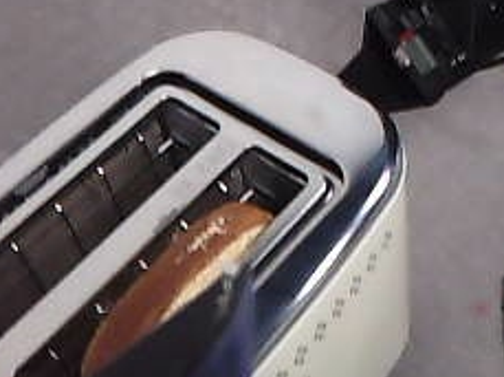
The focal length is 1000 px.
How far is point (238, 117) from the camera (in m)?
0.48
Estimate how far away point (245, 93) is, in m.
0.48
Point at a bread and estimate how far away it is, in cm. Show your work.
Pixel: (218, 237)
Opposite edges: (81, 374), (249, 206)
Apparent span = √((249 − 81)² + (374 − 206)²) = 238 px
Actual span ≈ 9.7 cm
Distance = focal length × actual span / apparent span = 1000 × 9.7 / 238 = 40.8 cm
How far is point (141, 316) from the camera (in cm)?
40.1
